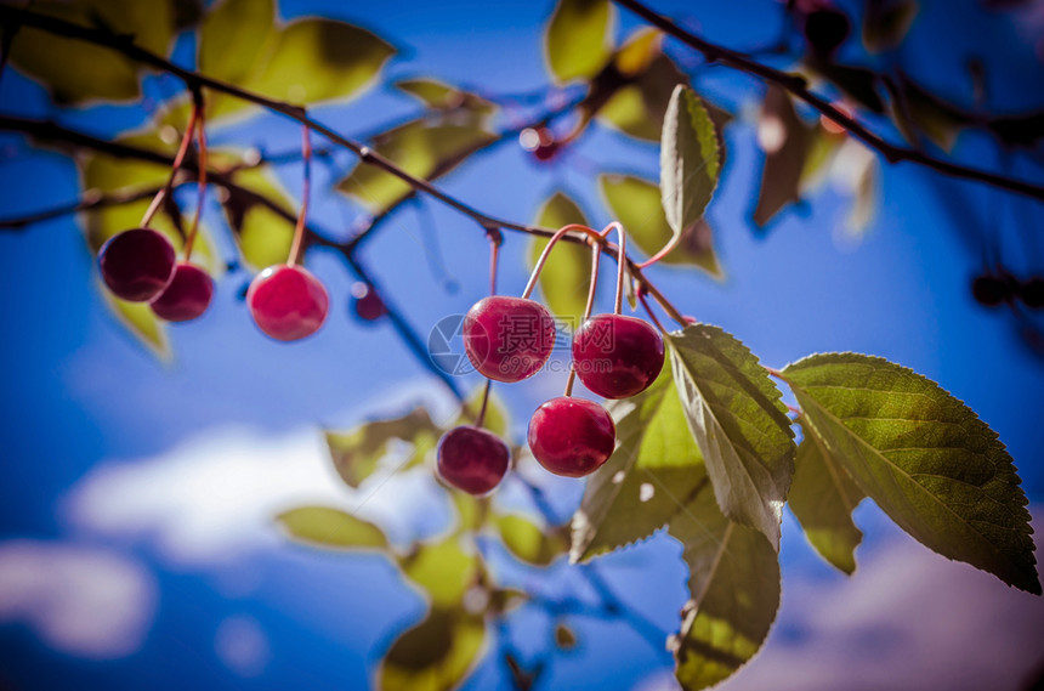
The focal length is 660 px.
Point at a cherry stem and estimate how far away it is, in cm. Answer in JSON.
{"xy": [202, 187], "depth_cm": 14.0}
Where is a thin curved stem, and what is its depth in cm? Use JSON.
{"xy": [551, 247], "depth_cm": 10.9}
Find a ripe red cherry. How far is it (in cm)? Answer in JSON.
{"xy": [508, 336], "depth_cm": 10.2}
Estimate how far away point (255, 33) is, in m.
0.171
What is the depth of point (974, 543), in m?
0.096
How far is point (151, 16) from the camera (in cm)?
16.5
